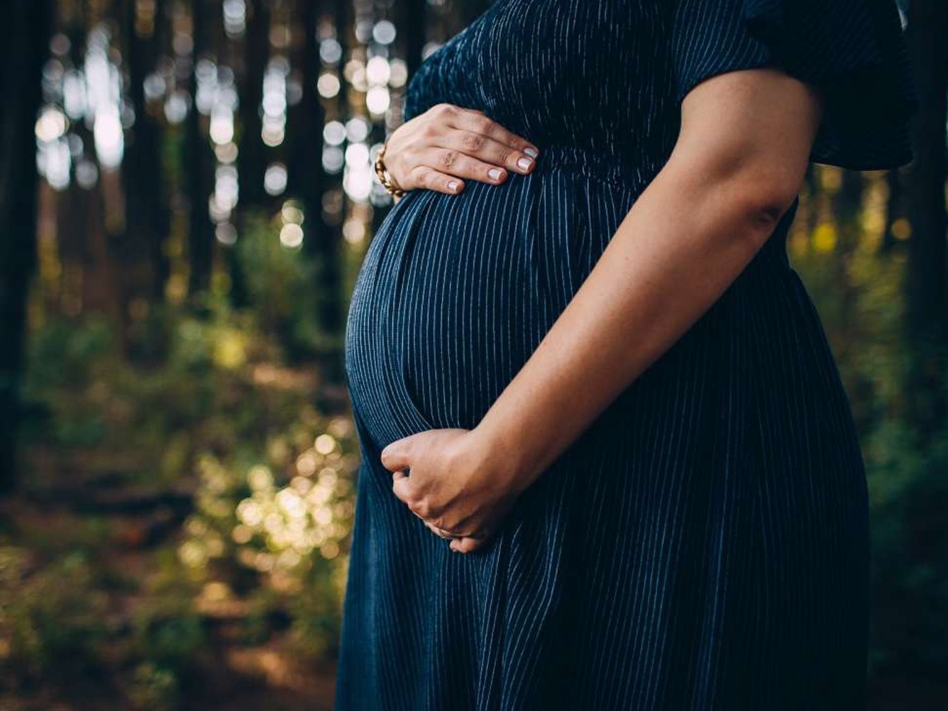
From where the picture was taken, the gold bracelet is about 92.8 cm away.
